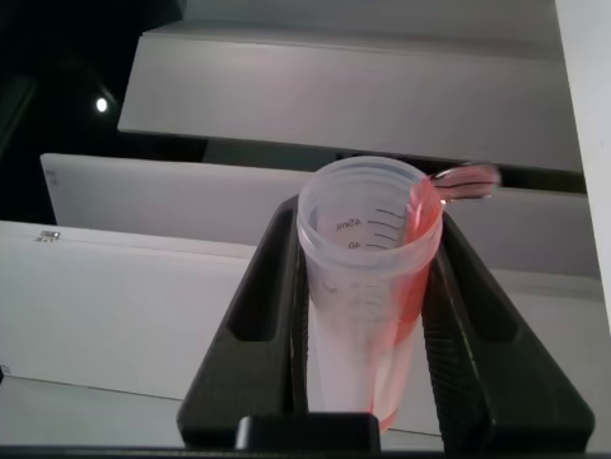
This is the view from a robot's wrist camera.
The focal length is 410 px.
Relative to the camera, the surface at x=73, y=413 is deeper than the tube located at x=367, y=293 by 99.6 centimetres.
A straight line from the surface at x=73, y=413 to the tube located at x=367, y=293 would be 126.4 centimetres long.
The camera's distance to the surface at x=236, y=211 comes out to 110.8 centimetres.
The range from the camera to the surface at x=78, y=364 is 110.1 centimetres.
